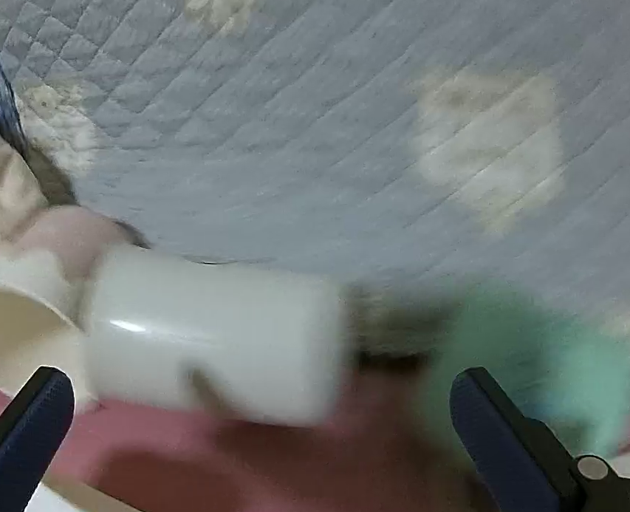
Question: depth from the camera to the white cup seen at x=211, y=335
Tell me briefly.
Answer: Approximately 17.3 cm.

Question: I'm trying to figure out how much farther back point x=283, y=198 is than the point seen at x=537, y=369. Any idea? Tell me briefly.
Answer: About 10.4 cm further away.

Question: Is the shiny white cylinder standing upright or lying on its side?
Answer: It appears to be lying on its side.

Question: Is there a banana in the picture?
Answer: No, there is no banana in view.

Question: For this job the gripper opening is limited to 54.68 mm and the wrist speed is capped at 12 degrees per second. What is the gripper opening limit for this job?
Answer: The gripper opening limit is 54.68 mm.

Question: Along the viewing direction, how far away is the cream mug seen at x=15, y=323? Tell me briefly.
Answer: Approximately 18.4 cm.

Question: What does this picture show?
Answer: A blurry close view shows a shiny white cylinder, a pale open-mouthed object and a green item in front of grey-blue quilted fabric, with dark gripper fingers at the edges.

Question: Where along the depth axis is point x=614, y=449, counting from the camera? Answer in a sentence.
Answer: It's 14.1 cm away.

